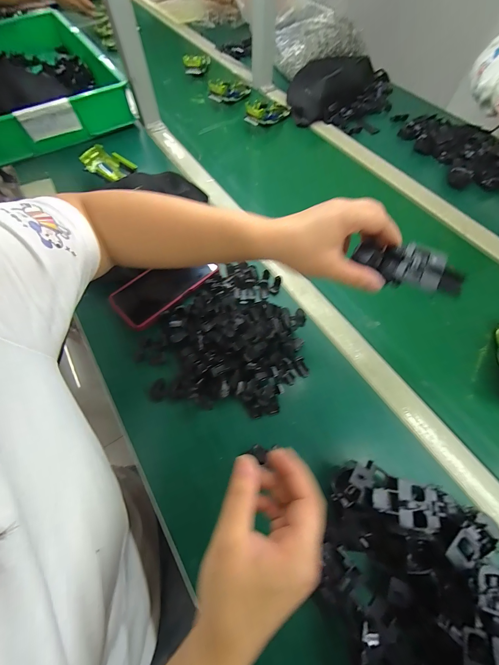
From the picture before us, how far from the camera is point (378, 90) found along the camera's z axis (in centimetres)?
65.5

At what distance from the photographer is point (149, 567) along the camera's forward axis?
36.3cm

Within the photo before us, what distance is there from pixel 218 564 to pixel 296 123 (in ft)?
2.685

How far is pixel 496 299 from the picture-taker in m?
0.416

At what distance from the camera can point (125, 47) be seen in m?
0.485

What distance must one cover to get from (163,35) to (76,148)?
24.39 inches

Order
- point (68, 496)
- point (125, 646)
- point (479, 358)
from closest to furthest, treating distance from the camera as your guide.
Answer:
point (68, 496) < point (125, 646) < point (479, 358)

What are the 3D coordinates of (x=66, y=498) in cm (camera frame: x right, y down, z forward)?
(-15.2, 13.7, 21.7)

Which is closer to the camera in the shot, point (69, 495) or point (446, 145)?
point (69, 495)

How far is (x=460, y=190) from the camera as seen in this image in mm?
532

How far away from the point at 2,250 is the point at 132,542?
372 mm

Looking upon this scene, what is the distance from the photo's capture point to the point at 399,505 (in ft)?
0.873

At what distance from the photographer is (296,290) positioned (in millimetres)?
418

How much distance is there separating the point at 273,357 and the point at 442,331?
261 millimetres

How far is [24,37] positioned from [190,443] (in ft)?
3.755

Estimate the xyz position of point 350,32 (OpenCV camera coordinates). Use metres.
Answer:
(0.260, -0.770, 0.675)

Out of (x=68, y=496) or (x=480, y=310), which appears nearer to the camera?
(x=68, y=496)

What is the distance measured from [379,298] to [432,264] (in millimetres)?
161

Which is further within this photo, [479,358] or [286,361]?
[479,358]

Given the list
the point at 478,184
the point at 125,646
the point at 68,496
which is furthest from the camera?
the point at 478,184

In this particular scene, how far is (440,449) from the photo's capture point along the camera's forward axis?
314mm

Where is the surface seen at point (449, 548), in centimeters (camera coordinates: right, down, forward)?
(18.2, 19.7, 23.9)

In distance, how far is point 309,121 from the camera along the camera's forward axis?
0.629 meters
